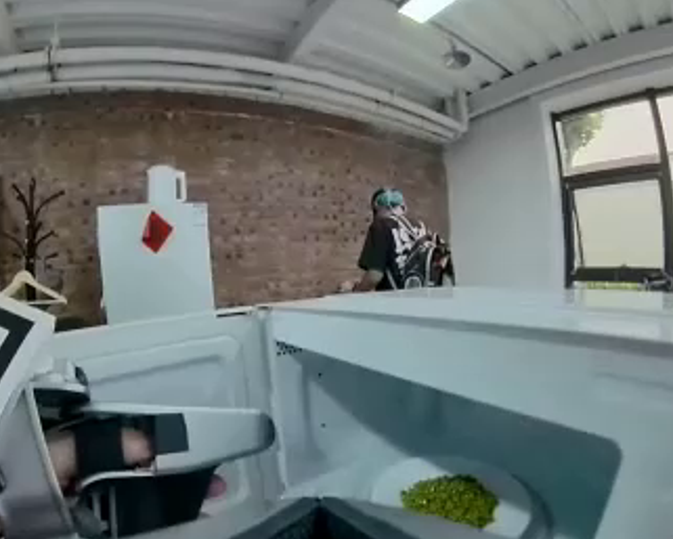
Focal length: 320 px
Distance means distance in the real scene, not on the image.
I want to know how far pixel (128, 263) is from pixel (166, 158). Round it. 1.0 meters
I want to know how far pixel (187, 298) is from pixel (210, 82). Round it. 1.6 meters
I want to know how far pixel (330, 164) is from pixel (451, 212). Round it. 1.4 meters
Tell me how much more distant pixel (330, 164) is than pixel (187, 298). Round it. 1.2 meters
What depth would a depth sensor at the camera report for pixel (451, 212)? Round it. 3.3 meters
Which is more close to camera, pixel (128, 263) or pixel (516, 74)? pixel (128, 263)
